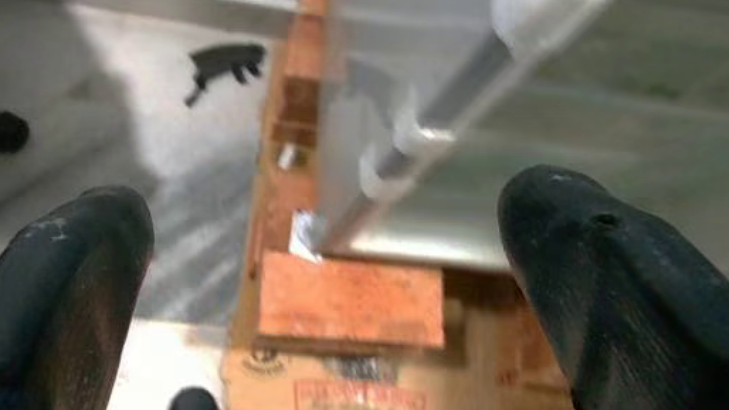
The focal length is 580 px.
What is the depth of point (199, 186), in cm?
83.6
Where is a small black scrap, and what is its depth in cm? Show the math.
Pixel: (220, 60)
Edge pixels: (193, 79), (263, 48)
Size in the image = √((263 - 193)² + (79 - 48)²) = 77 px
Real size ≈ 12.2 cm
Depth = focal length × real size / size in the image = 580 × 12.2 / 77 = 91.9 cm
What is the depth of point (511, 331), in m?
0.77
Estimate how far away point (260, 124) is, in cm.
88.2
